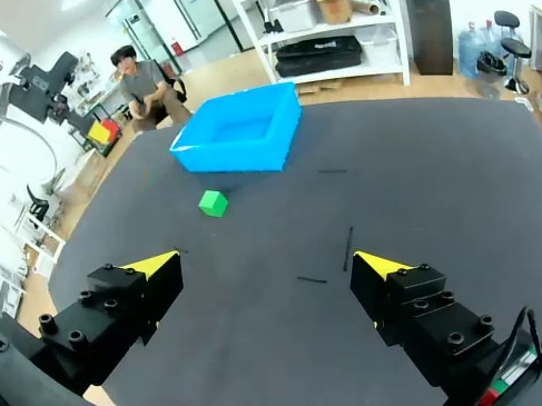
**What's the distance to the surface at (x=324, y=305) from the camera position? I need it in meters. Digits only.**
0.243

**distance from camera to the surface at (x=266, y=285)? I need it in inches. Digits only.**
11.1

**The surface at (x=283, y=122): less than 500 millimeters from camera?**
yes

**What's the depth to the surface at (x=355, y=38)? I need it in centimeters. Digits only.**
148.3

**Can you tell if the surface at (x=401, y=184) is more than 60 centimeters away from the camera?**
no

